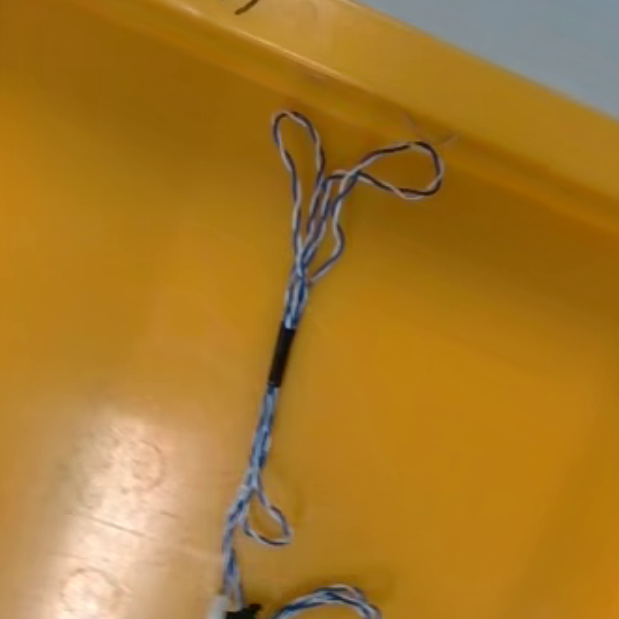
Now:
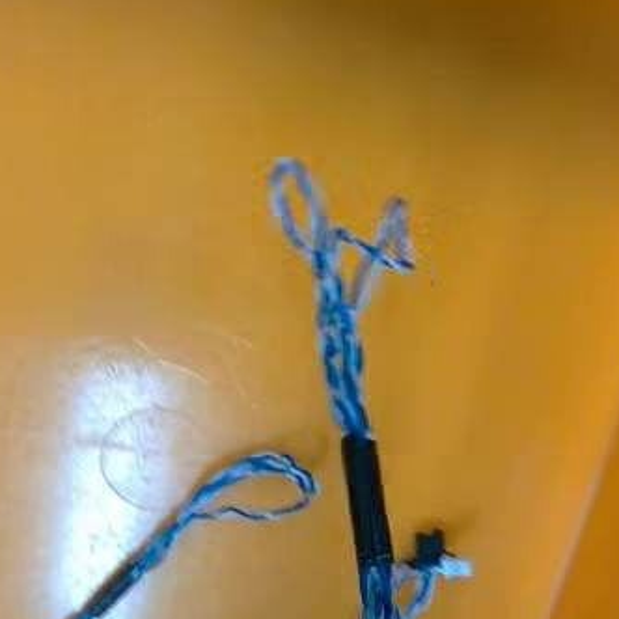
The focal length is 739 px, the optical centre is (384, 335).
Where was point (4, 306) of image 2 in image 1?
[162, 432]
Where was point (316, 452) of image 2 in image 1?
[384, 589]
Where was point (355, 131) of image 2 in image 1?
[468, 342]
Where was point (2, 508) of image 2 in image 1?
[116, 594]
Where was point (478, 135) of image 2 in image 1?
[565, 360]
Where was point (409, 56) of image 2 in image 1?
[521, 293]
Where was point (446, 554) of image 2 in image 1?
out of view
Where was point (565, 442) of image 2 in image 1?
out of view
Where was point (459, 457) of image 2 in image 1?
[504, 618]
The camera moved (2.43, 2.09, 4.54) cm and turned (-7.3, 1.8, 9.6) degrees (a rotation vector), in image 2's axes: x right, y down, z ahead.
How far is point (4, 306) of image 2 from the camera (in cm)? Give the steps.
Match in image 1: (162, 432)
Lens distortion: small
Without the rotation = (162, 432) rotated by (7.3, -1.8, -9.6) degrees = (151, 376)
Shift in x = 151 - 4 = 147 px
Pixels from centre = 151 - 384 = -233 px
Depth = (focal length * move right - pixels from centre * move ahead) / shift = (739 * 2.43 - (-233) * 4.54) / 147 = (1795.77 - (-1057.82)) / 147 = 2853.59 / 147 = 19.4 cm
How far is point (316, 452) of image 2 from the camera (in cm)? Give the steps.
Match in image 1: (384, 589)
Lens distortion: small
Without the rotation = (384, 589) rotated by (7.3, -1.8, -9.6) degrees = (394, 486)
Shift in x = 394 - 316 = 78 px
Pixels from centre = 394 - 384 = 10 px
Depth = (focal length * move right - pixels from centre * move ahead) / shift = (739 * 2.43 - 10 * 4.54) / 78 = (1795.77 - 45.4) / 78 = 1750.37 / 78 = 22.4 cm
